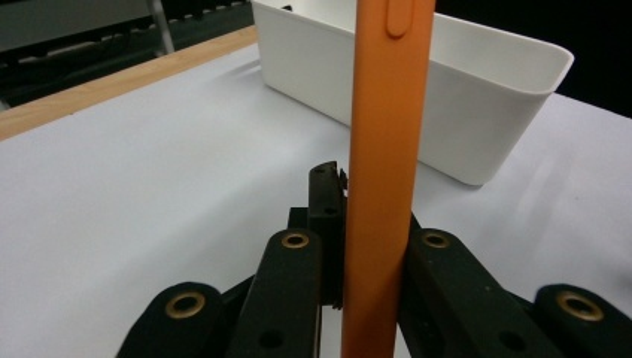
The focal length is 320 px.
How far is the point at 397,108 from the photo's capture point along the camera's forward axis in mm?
63

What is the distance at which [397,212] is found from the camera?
2.73 inches

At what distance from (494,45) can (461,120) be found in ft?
0.308

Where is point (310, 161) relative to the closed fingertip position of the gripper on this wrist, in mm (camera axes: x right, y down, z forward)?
(-15, -18, 178)

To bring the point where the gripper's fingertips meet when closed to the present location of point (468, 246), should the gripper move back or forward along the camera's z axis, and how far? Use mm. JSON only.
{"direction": "forward", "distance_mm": 121}

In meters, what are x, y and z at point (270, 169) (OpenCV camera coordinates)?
(-0.040, -0.009, 0.282)

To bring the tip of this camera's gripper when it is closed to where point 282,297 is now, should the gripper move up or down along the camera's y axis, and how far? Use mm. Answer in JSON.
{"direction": "down", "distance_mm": 19}

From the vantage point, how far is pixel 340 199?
0.095m

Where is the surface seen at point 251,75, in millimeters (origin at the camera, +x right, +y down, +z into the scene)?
(-80, -128, 397)

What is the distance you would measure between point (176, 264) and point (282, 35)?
8.92 inches

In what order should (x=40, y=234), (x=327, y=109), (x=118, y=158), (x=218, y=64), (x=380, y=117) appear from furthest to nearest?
(x=218, y=64) → (x=327, y=109) → (x=118, y=158) → (x=40, y=234) → (x=380, y=117)

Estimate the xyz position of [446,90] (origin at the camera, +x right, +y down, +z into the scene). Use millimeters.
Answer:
(95, -65, 235)

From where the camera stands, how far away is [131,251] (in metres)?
0.220

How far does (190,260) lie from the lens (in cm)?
21.6

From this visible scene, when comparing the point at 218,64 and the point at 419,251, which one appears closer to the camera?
the point at 419,251

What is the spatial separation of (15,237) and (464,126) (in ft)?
1.086

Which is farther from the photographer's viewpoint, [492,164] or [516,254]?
[492,164]

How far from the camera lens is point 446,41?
30.3cm

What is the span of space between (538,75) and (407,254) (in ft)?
0.889

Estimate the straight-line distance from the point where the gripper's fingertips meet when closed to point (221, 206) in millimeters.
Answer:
163

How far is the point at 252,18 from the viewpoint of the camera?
223.7cm

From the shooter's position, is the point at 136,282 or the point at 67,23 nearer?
the point at 136,282

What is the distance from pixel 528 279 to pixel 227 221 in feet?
0.701

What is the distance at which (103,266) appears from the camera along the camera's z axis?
0.693 ft

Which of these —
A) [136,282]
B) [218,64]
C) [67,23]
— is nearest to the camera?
[136,282]

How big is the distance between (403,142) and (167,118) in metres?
0.317

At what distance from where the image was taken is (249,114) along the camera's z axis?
338mm
